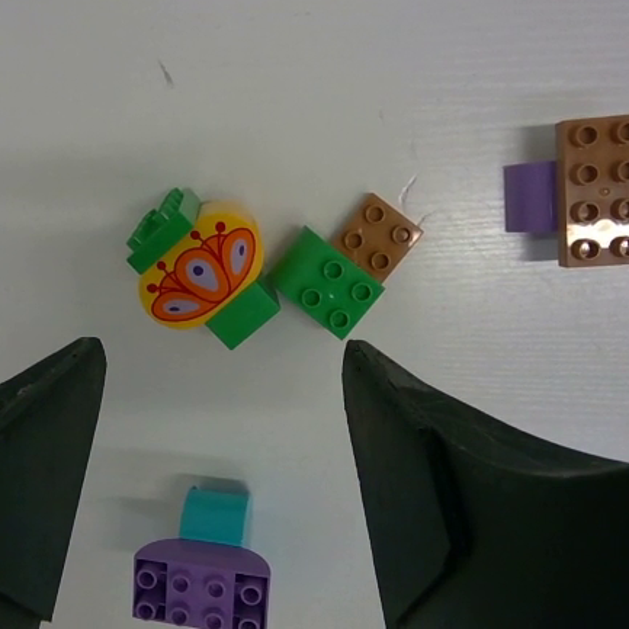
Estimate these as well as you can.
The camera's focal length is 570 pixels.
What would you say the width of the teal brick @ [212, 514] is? About 0.033 metres.
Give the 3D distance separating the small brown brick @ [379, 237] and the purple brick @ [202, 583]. About 0.179 metres.
